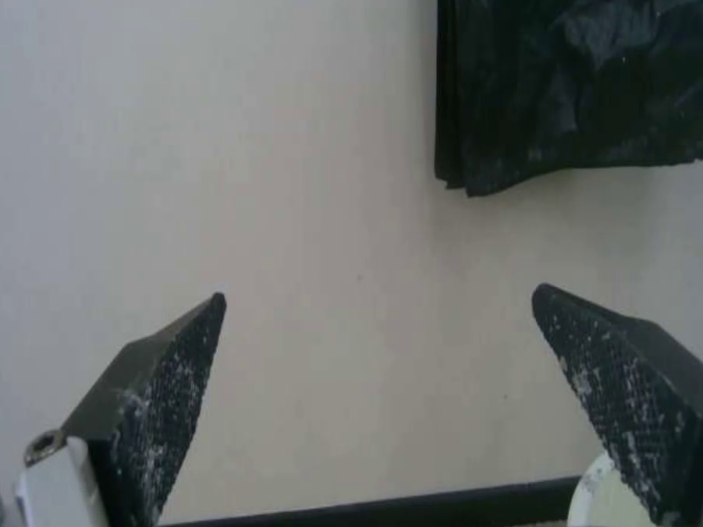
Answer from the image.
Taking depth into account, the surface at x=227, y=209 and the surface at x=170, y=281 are 0.112 metres apart.
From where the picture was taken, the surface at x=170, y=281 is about 0.501 metres away.
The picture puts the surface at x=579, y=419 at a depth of 0.546 metres.
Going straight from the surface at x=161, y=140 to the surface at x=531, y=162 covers 0.432 metres.
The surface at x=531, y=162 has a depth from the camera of 0.428 metres.
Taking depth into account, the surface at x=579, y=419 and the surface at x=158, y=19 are 0.671 metres apart.
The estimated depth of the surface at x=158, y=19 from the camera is 0.414 metres.
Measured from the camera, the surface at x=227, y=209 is 0.475 metres away.
